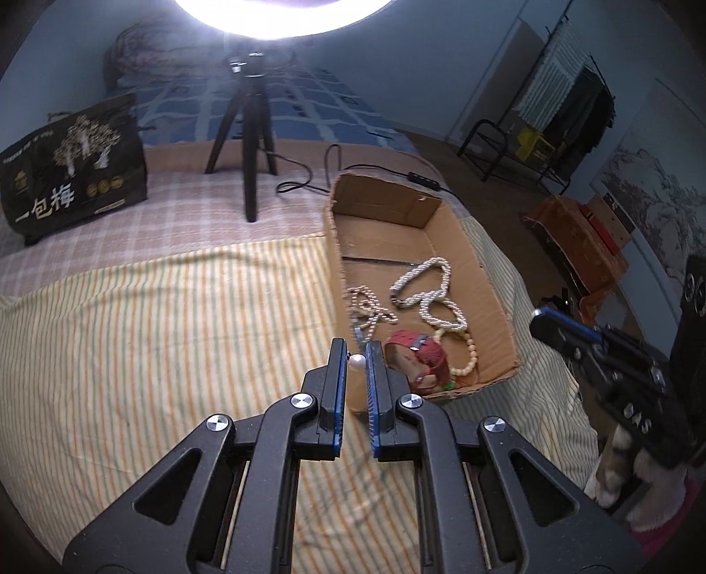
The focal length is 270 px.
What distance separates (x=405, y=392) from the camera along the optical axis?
0.280 ft

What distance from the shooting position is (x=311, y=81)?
87.7cm

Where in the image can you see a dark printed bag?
[70, 168]

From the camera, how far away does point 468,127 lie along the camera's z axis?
1.819 meters

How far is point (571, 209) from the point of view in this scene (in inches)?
48.22

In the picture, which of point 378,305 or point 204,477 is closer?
point 204,477

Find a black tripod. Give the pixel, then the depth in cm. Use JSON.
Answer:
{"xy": [247, 146], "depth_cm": 26.7}

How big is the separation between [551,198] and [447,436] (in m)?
1.716

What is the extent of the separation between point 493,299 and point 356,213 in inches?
8.08

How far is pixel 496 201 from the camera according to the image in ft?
4.893

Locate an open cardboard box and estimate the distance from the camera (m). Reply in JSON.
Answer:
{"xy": [467, 247], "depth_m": 0.315}

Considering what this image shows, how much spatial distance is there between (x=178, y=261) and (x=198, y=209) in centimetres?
8.8

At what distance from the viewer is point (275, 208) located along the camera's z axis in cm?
33.4

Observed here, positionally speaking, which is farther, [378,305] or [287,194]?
[287,194]

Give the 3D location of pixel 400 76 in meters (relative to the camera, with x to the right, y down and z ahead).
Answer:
(0.294, -1.277, 1.354)

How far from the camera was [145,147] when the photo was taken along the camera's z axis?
33.4cm

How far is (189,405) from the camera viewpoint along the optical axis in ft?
0.553

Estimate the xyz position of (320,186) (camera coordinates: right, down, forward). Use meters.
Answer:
(-0.050, -0.139, 0.389)

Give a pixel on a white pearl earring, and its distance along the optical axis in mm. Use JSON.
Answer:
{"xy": [356, 362], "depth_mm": 115}

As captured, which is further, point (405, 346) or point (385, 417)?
point (405, 346)

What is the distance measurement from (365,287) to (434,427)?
22.2cm

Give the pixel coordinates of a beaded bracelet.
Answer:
(467, 353)
